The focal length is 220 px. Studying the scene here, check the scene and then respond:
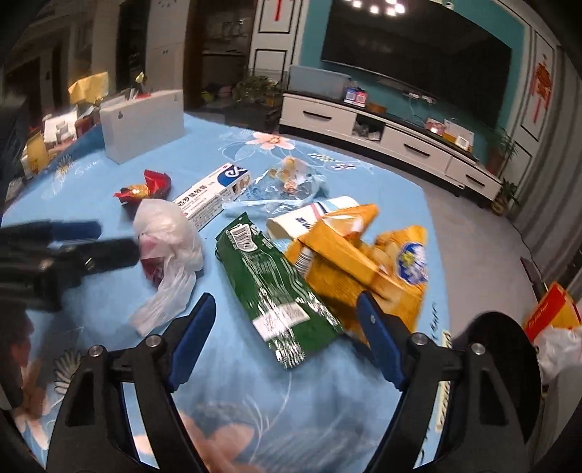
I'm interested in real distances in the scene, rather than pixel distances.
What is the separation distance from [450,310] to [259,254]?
2.912ft

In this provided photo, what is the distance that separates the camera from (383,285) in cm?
13.1

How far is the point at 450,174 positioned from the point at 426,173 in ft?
0.72

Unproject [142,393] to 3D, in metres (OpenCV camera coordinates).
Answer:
(-0.043, 0.047, 0.044)

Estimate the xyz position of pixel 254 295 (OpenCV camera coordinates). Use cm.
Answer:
(-2.3, 4.0, 14.5)

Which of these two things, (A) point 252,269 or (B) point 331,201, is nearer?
(A) point 252,269

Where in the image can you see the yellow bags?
(367, 262)

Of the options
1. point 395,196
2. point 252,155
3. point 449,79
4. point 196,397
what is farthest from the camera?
point 449,79

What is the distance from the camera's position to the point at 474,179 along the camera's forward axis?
4.477 ft

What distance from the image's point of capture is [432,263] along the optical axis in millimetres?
252

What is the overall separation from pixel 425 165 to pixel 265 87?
151.1 cm

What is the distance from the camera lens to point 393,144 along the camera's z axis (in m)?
1.51

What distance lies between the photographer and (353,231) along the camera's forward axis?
16.5cm

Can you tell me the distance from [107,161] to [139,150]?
0.287ft

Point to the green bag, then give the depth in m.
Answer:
(276,291), 0.150 m

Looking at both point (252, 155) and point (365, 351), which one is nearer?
point (365, 351)

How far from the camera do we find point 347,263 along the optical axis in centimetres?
14.7

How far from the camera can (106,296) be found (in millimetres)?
159

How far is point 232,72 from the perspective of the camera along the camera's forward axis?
285.6 cm
